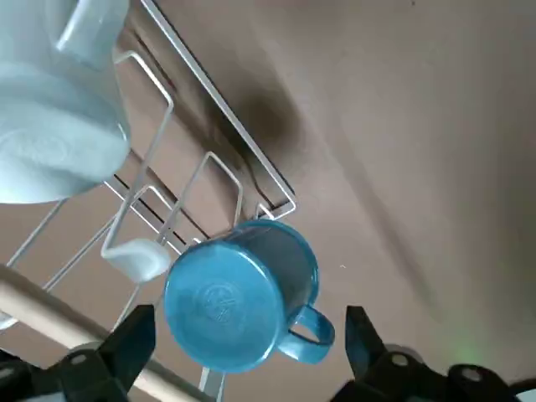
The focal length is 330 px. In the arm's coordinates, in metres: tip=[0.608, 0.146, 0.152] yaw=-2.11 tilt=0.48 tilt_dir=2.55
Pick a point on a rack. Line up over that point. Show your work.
Rack: at (27, 303)
Going straight down, the gripper lands at: (252, 310)
Offset right in the image ≈ -0.083 m
Offset up in the image ≈ 0.031 m
Image right, in the arm's axes = (cos(yaw), sin(yaw)) = (cos(-2.11), sin(-2.11)) = (-0.513, -0.858)
Image up, in the arm's axes = (-sin(yaw), cos(yaw)) = (0.858, -0.513)
Move = offset right · image right + offset up · image up = -0.083 · (-0.513, -0.858) + 0.031 · (0.858, -0.513) = (0.069, 0.055) m
New position = tip + move = (0.608, 0.146) + (0.069, 0.055) = (0.677, 0.201) m
Length of the move = √(0.069² + 0.055²) = 0.088 m
Lined up to begin with (within 0.02 m)? 0.088 ≥ 0.02, so no
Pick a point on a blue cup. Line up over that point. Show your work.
Blue cup: at (240, 286)
Going straight down, the gripper lands at: (252, 310)
Offset right in the image ≈ -0.004 m
Offset up in the image ≈ 0.016 m
Image right, in the arm's axes = (cos(yaw), sin(yaw)) = (cos(-2.11), sin(-2.11)) = (-0.513, -0.858)
Image up, in the arm's axes = (-sin(yaw), cos(yaw)) = (0.858, -0.513)
Move = offset right · image right + offset up · image up = -0.004 · (-0.513, -0.858) + 0.016 · (0.858, -0.513) = (0.016, -0.005) m
New position = tip + move = (0.608, 0.146) + (0.016, -0.005) = (0.624, 0.141) m
Length of the move = √(0.016² + (-0.005)²) = 0.017 m
Lined up to begin with (within 0.02 m)? 0.017 < 0.02, so yes
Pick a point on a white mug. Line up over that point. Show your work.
White mug: at (65, 136)
Going straight down, the gripper lands at: (252, 310)
Offset right in the image ≈ -0.054 m
Offset up in the image ≈ 0.091 m
Image right, in the arm's axes = (cos(yaw), sin(yaw)) = (cos(-2.11), sin(-2.11)) = (-0.513, -0.858)
Image up, in the arm's axes = (-sin(yaw), cos(yaw)) = (0.858, -0.513)
Move = offset right · image right + offset up · image up = -0.054 · (-0.513, -0.858) + 0.091 · (0.858, -0.513) = (0.106, 0.000) m
New position = tip + move = (0.608, 0.146) + (0.106, 0.000) = (0.714, 0.146) m
Length of the move = √(0.106² + 0.000²) = 0.106 m
Lined up to begin with (within 0.02 m)? 0.106 ≥ 0.02, so no
